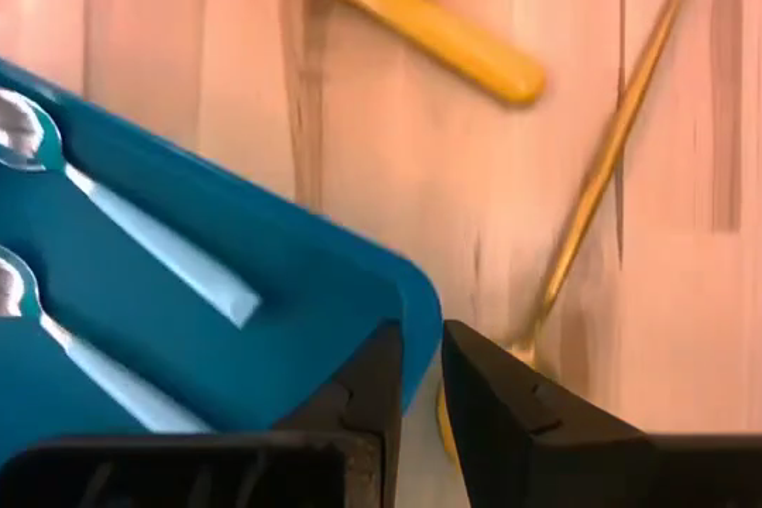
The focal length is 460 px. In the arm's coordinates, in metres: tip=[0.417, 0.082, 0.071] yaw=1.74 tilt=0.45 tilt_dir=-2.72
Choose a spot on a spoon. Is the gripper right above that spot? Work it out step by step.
Spoon: at (11, 127)
Going straight down, the gripper lands at: (429, 322)
Offset right in the image ≈ -0.174 m
Offset up in the image ≈ 0.081 m
Image right, in the arm's axes = (cos(yaw), sin(yaw)) = (cos(1.74), sin(1.74)) = (-0.168, 0.986)
Image up, in the arm's axes = (-sin(yaw), cos(yaw)) = (-0.986, -0.168)
Move = offset right · image right + offset up · image up = -0.174 · (-0.168, 0.986) + 0.081 · (-0.986, -0.168) = (-0.051, -0.185) m
New position = tip + move = (0.417, 0.082) + (-0.051, -0.185) = (0.366, -0.103) m
Distance to move = √((-0.051)² + (-0.185)²) = 0.192 m
Lined up (within 0.02 m)? 0.192 ≥ 0.02, so no
